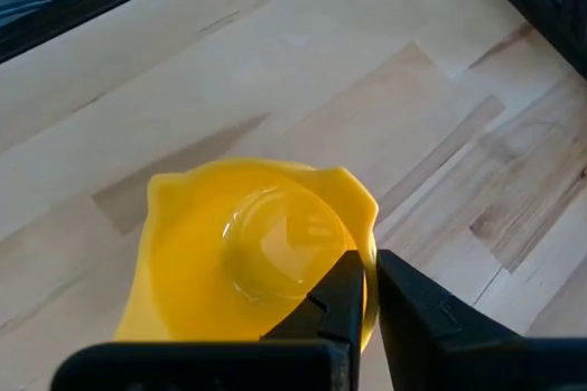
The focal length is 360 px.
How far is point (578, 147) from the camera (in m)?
0.292
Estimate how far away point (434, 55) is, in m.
0.288
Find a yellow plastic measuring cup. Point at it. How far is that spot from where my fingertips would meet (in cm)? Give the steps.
Where the fingertips would meet: at (372, 264), depth: about 10.9 cm
Yellow plastic measuring cup: at (254, 224), depth: about 12.8 cm
Forward = object depth - fingertip depth = 12.8 - 10.9 = 1.9 cm
Right of the fingertips: about -4.0 cm
Down from the fingertips: about -1.1 cm
Total distance = sqrt(forward^2 + right^2 + down^2) = sqrt(1.9^2 + (-4.0)^2 + (-1.1)^2) = 4.6 cm
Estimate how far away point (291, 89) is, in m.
0.255
